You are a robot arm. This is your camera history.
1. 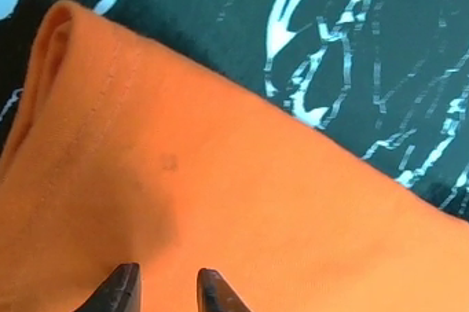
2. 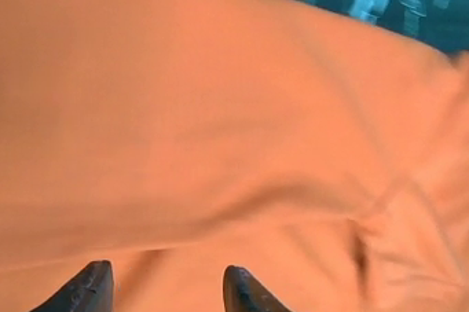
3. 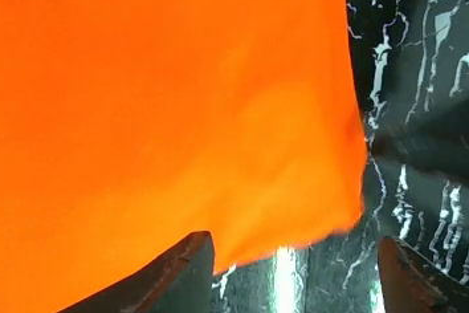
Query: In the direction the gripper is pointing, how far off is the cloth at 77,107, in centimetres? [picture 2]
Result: around 8 centimeters
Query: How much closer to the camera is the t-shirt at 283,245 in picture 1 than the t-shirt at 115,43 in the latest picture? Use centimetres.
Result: 3 centimeters
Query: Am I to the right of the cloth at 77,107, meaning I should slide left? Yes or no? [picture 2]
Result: yes
